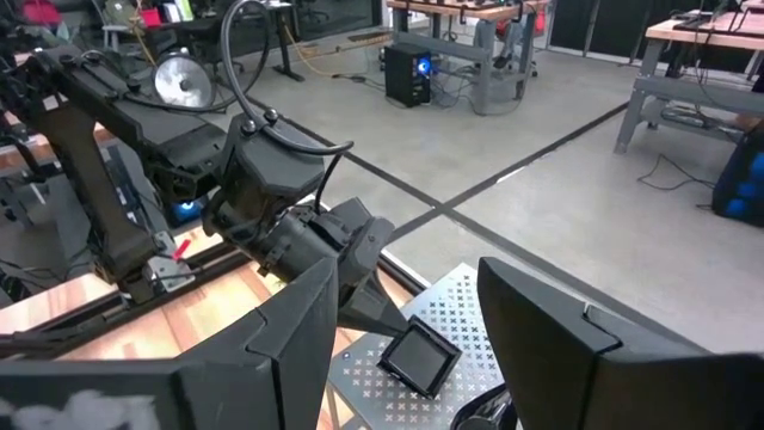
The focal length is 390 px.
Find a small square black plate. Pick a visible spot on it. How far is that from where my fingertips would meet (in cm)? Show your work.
Where the fingertips would meet: pixel (418, 278), depth ≈ 10.9 cm
Small square black plate: pixel (420, 356), depth ≈ 40.1 cm
Forward = object depth - fingertip depth = 40.1 - 10.9 = 29.2 cm
Right of the fingertips ≈ 3.1 cm
Down from the fingertips ≈ 13.1 cm
Total distance = √(forward² + right² + down²) = √(29.2² + 3.1² + 13.1²) = 32.2 cm
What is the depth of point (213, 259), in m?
0.761
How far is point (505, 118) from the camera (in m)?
3.384
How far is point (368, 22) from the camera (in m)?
5.842
